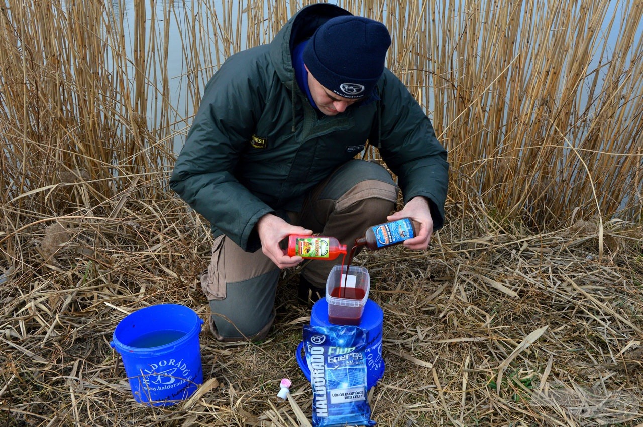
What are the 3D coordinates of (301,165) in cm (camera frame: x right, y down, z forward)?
(-7, -18, 196)

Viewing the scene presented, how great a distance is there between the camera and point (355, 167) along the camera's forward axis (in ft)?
6.85

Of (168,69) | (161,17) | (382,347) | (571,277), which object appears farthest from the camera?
(161,17)

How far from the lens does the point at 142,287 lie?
2.19 metres

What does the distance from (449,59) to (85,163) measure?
185 cm

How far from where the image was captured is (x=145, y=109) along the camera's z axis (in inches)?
104

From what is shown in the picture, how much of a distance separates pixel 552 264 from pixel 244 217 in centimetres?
144

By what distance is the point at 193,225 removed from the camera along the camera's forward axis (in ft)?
8.55

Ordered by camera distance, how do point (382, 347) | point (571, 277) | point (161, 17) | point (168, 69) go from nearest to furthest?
point (382, 347) < point (571, 277) < point (168, 69) < point (161, 17)

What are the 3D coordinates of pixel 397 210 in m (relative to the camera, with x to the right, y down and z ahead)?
(0.39, -0.02, 2.70)

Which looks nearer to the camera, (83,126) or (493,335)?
(493,335)

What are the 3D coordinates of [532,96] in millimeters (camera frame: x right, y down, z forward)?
(959, -532, 2418)

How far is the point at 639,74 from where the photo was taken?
8.02ft

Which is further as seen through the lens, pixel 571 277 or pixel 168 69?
pixel 168 69

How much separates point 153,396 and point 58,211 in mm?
1337

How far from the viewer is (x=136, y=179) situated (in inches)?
101

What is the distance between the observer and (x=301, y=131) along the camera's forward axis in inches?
73.5

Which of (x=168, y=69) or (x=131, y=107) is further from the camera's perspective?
(x=168, y=69)

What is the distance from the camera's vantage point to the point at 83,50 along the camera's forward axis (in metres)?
2.38

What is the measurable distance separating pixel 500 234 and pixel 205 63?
1.70m

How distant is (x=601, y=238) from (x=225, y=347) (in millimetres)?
1555

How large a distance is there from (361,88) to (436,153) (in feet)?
1.79

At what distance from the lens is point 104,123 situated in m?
2.58
